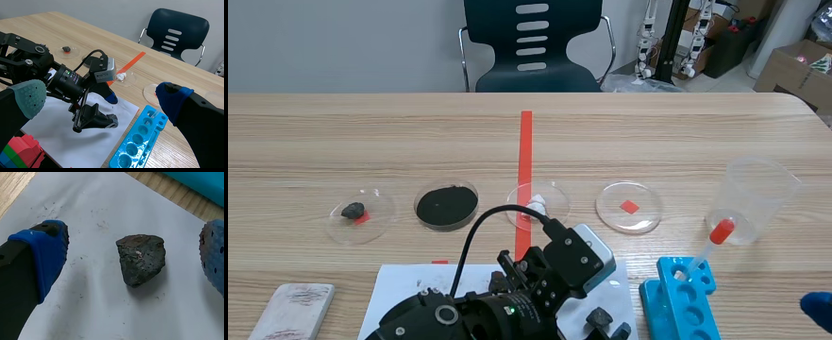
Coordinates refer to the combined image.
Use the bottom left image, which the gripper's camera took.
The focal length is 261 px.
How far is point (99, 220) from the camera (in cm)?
14.1
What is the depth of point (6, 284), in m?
0.08
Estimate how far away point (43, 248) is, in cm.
9.8
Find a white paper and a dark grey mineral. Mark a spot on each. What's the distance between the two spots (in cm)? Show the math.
White paper: pixel (96, 333), depth ≈ 12.3 cm
Dark grey mineral: pixel (140, 258), depth ≈ 11.8 cm
Gap in the image plane ≈ 4.1 cm
Depth gap = 12.3 − 11.8 = 0.5 cm
Distance = √(gap in the image plane² + depth gap²) = √(4.1² + 0.5²) = 4.1 cm
